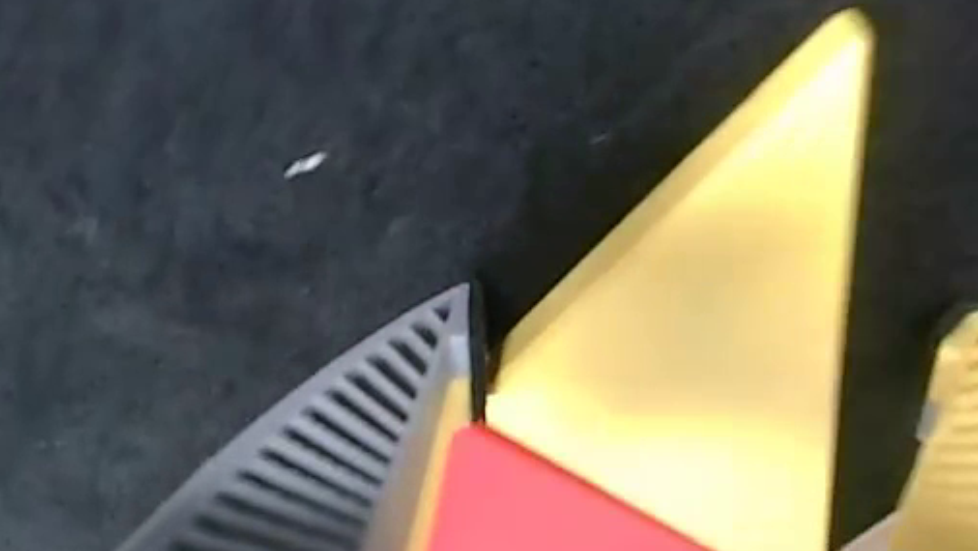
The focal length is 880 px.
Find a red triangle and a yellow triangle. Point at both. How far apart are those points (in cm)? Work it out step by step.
Red triangle: pixel (528, 538), depth ≈ 14.0 cm
Yellow triangle: pixel (673, 374), depth ≈ 11.4 cm
Difference in the image plane ≈ 3.7 cm
Depth difference = 14.0 − 11.4 = 2.6 cm
Straight-line distance = √(difference in the image plane² + depth difference²) = √(3.7² + 2.6²) = 4.5 cm
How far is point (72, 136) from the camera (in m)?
0.110
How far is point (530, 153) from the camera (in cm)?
10.6
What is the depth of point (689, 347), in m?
0.111
